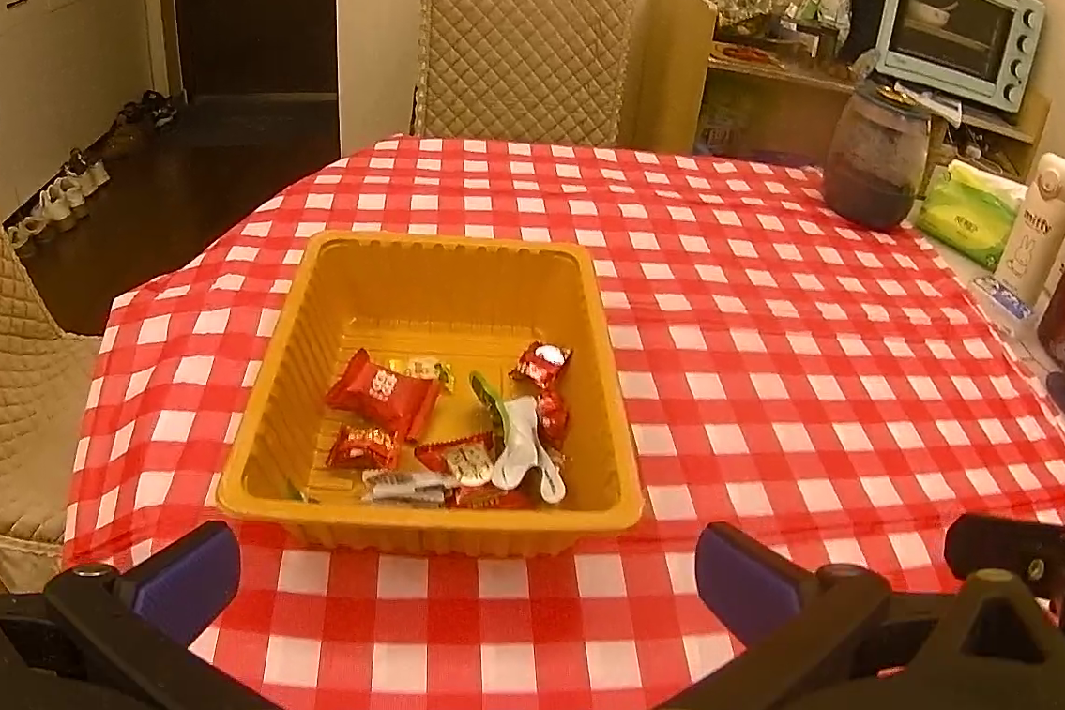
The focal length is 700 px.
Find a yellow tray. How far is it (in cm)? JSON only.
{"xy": [468, 304], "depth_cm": 54.8}
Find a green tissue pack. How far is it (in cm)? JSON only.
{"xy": [968, 206], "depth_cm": 72.2}
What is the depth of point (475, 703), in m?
0.317
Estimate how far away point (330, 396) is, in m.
0.454
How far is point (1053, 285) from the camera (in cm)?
66.2
